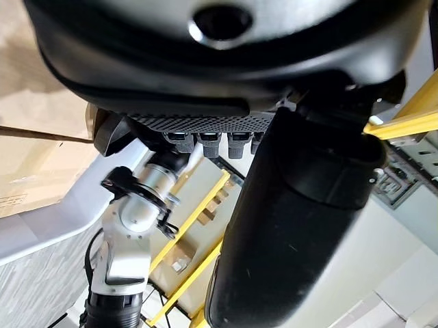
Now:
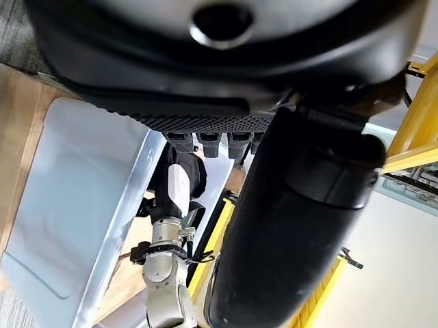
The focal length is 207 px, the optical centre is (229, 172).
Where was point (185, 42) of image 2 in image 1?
on the gripper
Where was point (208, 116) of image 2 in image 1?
on the gripper
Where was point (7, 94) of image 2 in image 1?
out of view
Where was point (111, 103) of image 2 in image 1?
on the gripper
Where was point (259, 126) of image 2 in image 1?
on the gripper
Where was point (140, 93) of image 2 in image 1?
on the gripper
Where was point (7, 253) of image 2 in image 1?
out of view
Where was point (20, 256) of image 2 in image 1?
out of view
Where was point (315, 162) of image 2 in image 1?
on the gripper
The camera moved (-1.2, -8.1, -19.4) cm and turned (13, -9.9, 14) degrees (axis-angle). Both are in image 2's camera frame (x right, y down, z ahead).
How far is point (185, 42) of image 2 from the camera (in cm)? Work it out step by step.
Match in image 1: it moves with the camera, so can't triangulate
Depth by eye ≈ 5.0 cm
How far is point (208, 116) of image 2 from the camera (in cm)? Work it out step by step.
Match in image 1: it moves with the camera, so can't triangulate
Depth by eye ≈ 7.6 cm
